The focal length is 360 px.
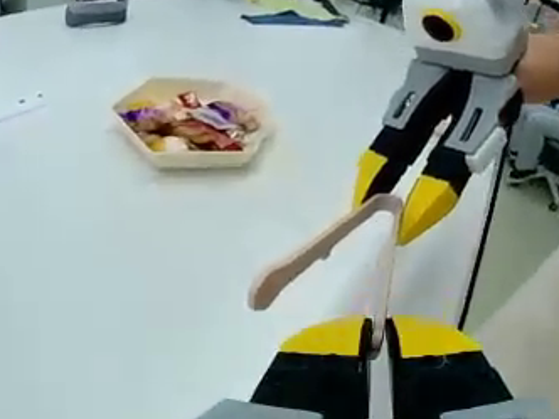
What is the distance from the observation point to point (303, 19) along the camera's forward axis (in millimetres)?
1156

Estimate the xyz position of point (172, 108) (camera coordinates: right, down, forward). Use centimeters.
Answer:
(-14.9, -12.7, 45.4)

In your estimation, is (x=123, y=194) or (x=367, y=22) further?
(x=367, y=22)

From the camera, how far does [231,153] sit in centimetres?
38.7

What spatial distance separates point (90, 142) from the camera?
39.4cm

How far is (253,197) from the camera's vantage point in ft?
1.27

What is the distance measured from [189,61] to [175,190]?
389 mm

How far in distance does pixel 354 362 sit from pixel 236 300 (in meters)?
0.21

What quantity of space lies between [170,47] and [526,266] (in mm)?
1872

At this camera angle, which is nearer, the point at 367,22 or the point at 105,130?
the point at 105,130

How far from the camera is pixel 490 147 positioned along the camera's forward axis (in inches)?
7.28

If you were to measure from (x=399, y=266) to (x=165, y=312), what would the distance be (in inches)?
8.91

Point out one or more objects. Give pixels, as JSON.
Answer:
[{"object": "big white tabletop", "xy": [26, 275]}]

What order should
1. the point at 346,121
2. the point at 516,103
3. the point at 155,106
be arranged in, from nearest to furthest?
the point at 516,103 → the point at 155,106 → the point at 346,121

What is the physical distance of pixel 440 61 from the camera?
0.22 meters

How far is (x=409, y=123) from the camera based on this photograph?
23.0cm

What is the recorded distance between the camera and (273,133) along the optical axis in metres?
0.50

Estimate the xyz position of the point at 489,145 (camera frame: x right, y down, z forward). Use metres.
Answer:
(0.124, -0.036, 0.185)
